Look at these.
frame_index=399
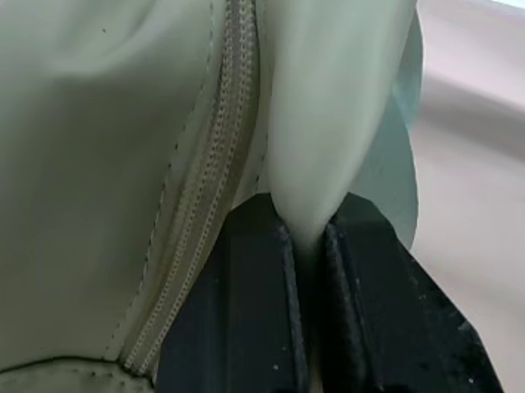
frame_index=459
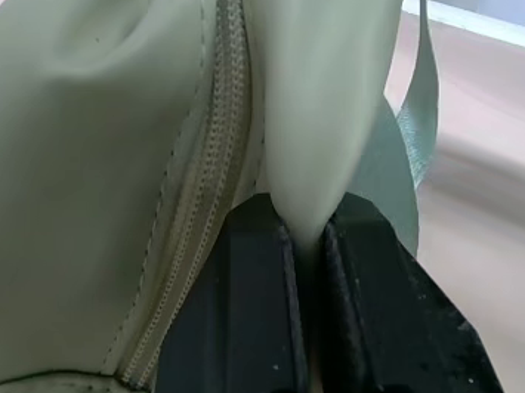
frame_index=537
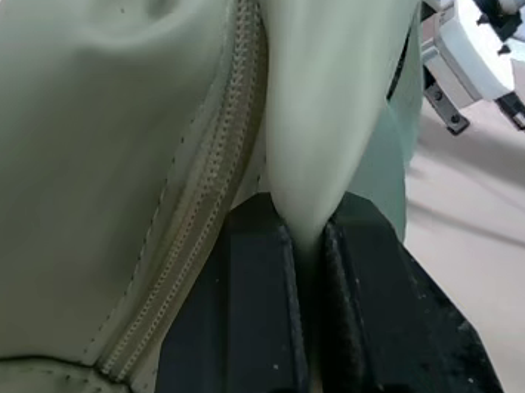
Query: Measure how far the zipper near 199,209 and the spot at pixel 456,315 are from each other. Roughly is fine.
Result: roughly 2 inches
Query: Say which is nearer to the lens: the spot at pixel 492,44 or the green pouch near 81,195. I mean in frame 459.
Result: the green pouch near 81,195
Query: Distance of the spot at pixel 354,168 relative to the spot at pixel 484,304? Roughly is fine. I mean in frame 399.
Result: roughly 9 inches
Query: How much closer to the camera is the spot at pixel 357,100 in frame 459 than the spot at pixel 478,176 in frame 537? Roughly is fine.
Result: 12 inches
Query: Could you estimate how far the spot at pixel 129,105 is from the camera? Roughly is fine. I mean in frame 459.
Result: roughly 4 inches
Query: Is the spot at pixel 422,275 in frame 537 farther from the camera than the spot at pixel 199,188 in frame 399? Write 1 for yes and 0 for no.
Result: 0
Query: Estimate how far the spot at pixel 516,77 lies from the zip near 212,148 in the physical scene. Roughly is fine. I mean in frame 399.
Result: roughly 18 inches
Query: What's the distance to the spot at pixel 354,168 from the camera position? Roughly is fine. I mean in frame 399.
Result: roughly 3 inches
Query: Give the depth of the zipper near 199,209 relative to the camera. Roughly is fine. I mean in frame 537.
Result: roughly 4 inches
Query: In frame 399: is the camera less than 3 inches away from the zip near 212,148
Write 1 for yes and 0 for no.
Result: 0
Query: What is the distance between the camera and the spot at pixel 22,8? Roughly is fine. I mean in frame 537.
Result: roughly 3 inches
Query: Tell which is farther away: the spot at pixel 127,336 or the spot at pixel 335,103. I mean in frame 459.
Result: the spot at pixel 127,336
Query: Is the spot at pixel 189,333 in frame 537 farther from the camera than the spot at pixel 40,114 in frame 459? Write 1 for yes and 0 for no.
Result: 0
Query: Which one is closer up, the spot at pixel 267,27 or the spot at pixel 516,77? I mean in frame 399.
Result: the spot at pixel 267,27
